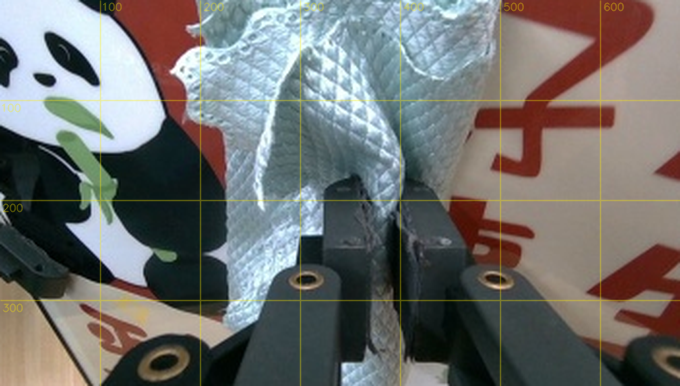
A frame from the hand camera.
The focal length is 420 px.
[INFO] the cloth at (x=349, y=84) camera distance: 8.1 centimeters.
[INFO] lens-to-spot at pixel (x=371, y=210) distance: 8.9 centimeters.
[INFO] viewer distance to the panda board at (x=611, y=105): 8.4 centimeters.
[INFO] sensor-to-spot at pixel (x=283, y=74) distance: 8.1 centimeters.
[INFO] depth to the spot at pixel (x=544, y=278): 11.1 centimeters.
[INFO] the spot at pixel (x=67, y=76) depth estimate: 13.0 centimeters.
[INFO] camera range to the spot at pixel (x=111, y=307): 20.4 centimeters.
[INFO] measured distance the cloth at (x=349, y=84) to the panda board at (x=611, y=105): 5.3 centimeters.
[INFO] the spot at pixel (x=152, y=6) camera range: 10.6 centimeters.
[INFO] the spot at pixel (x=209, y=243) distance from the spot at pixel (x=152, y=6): 7.9 centimeters.
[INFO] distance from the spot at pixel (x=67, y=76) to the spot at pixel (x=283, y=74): 9.0 centimeters.
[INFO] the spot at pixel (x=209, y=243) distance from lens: 15.1 centimeters.
